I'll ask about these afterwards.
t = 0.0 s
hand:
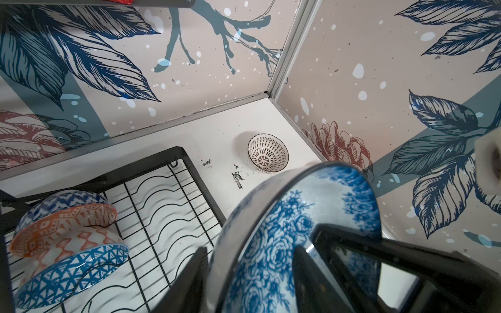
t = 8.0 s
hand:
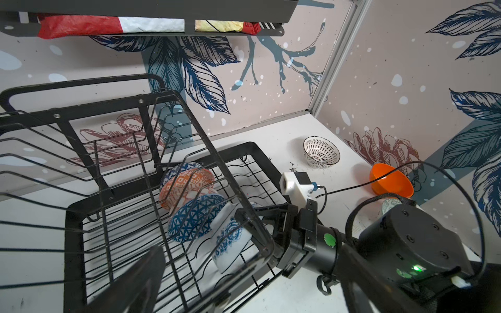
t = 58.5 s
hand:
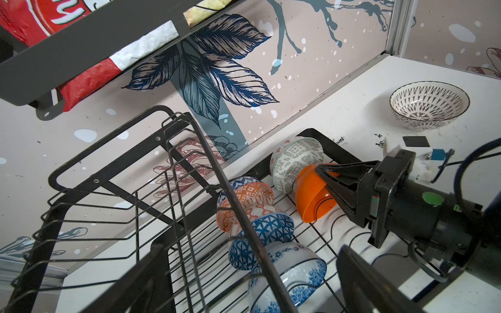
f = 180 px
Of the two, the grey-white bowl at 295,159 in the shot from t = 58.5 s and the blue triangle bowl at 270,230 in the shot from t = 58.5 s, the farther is the grey-white bowl.
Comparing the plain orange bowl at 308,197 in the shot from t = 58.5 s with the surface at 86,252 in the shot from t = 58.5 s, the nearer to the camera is the plain orange bowl at 308,197 in the shot from t = 58.5 s.
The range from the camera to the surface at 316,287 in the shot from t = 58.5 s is 25.5cm.
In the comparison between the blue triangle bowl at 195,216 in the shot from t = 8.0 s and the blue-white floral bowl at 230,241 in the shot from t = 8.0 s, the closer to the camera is the blue-white floral bowl.
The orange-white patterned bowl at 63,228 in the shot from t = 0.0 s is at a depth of 24.1cm.
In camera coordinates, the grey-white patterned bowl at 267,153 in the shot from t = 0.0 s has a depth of 51.7cm.
